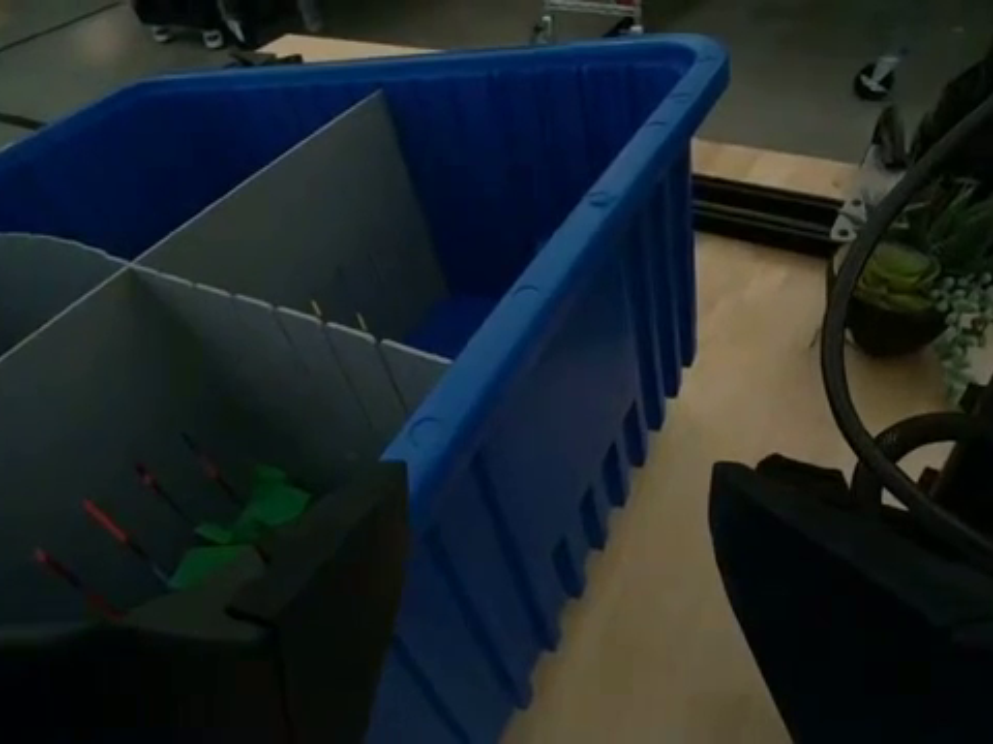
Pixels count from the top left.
**Question:** how much do we shift the wrist sideways to center the fingers on the divider seen at [272, 228]
Measure in cm. Just the number. Positive means right.
**Answer:** -15.8

**Question:** How far ahead along the tool axis is the divider seen at [272, 228] from the TCP? Measure in cm. Just the number.
**Answer:** 33.0

